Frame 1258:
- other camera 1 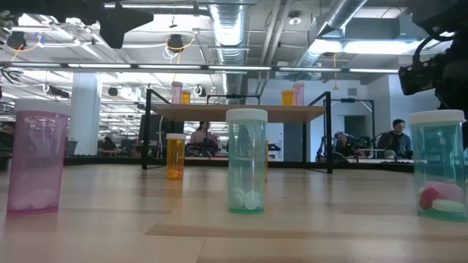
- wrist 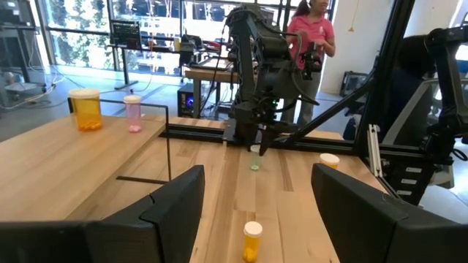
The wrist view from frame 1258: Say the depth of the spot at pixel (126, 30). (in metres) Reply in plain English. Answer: Estimated at 3.93 m.
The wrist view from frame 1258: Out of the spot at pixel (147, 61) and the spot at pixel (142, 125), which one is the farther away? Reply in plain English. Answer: The spot at pixel (147, 61), it's more distant.
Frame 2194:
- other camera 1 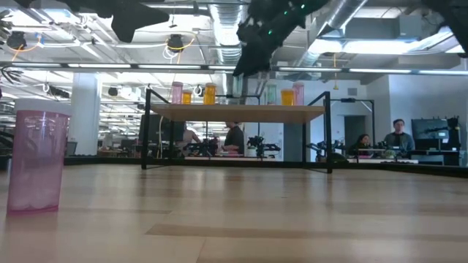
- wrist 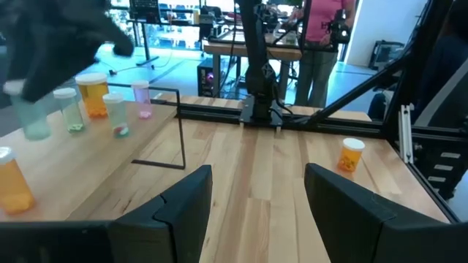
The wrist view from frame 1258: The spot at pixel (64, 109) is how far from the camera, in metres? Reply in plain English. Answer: I'd estimate 3.22 m.
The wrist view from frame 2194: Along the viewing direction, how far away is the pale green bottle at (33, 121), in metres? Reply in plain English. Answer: Approximately 0.26 m.
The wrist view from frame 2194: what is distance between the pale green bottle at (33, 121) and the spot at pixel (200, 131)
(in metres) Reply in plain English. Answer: Looks like 0.43 m.
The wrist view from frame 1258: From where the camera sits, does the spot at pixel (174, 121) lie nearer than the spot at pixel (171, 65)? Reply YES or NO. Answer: YES
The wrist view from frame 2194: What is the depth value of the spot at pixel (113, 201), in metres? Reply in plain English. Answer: Somewhere near 0.43 m.
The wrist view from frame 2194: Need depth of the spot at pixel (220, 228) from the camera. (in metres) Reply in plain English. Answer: 0.39 m from the camera.
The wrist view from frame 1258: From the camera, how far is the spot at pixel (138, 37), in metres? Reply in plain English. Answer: I'd say 3.97 m.
